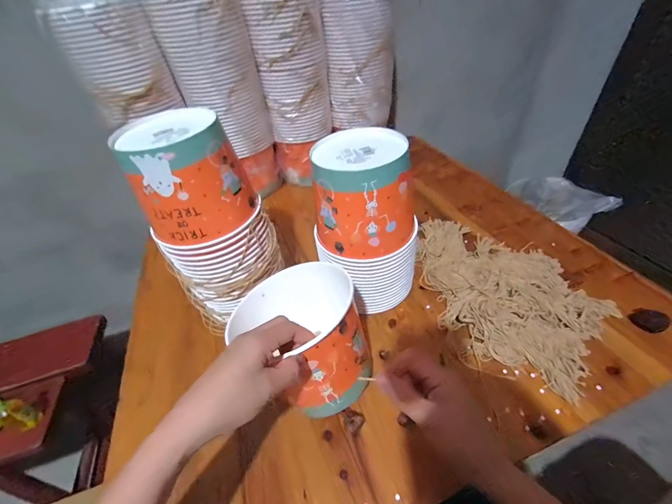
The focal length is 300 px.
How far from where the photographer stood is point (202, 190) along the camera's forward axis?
1.245ft

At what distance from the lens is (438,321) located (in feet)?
1.592

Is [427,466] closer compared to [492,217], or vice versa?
[427,466]

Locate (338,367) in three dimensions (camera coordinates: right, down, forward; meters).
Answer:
(0.003, 0.131, 0.342)

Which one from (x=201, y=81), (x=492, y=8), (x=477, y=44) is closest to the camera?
(x=201, y=81)

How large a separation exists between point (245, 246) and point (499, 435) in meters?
0.423

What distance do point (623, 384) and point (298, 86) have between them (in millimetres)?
775

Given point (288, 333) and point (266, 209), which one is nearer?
point (288, 333)

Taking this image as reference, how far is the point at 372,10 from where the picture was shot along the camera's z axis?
0.613 metres

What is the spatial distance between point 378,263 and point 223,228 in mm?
228

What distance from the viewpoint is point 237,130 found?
0.686m

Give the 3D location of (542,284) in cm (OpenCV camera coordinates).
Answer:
(34.4, 5.4, 49.8)

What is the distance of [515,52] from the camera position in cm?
101.7

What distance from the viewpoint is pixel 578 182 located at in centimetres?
119.2

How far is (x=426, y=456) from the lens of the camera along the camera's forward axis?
1.213 feet

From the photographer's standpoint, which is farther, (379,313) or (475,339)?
(379,313)

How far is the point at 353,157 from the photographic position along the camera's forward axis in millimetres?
407

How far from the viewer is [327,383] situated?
34.4cm

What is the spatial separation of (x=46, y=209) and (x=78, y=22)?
754mm

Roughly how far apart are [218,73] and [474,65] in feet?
3.303

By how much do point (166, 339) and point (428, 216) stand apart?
590 mm

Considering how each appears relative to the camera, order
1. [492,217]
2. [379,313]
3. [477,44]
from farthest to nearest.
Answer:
1. [477,44]
2. [492,217]
3. [379,313]

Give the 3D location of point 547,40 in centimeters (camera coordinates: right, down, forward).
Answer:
(64.5, -64.5, 91.1)
